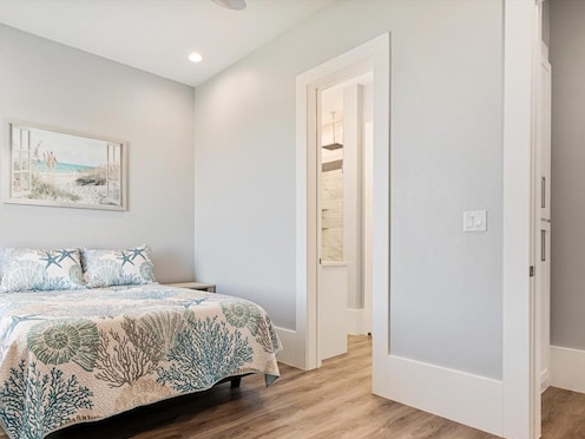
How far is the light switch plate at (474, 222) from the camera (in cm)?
209.6
